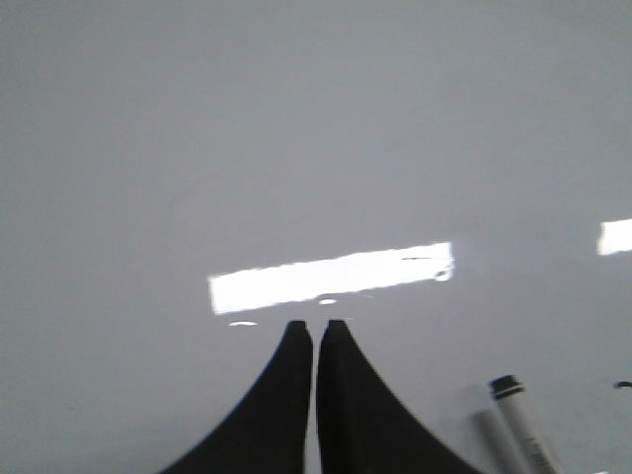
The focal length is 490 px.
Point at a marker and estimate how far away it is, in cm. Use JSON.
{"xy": [508, 390], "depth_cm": 25.8}
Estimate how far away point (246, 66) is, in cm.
36.4
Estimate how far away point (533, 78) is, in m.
0.417
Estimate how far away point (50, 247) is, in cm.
26.4
